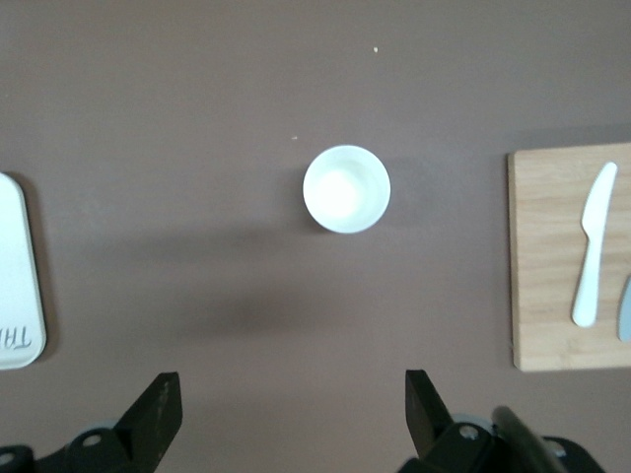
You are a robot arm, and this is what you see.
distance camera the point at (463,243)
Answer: 41.5 cm
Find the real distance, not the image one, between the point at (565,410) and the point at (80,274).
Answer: 56.6 cm
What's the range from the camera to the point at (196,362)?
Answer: 43.0 cm
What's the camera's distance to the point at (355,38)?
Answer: 40.3 cm
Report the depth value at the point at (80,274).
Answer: 42.7 cm
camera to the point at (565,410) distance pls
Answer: 42.4 cm
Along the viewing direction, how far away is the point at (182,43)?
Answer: 40.7 cm
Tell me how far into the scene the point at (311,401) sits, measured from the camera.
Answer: 43.0 cm
